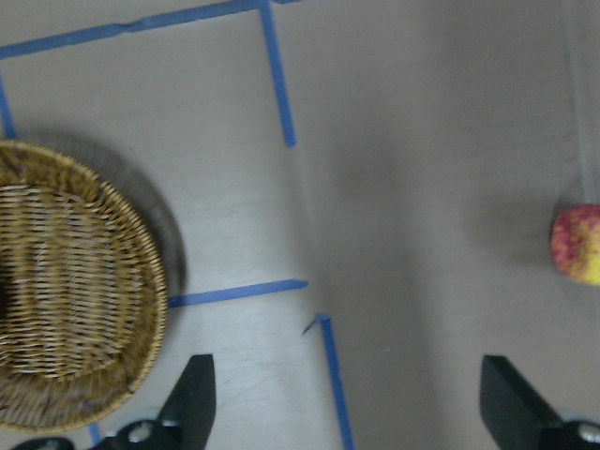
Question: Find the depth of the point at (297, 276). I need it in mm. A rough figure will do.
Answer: 385 mm

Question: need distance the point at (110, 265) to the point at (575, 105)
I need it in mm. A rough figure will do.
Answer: 419 mm

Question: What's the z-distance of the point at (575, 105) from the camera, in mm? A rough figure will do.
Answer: 359 mm

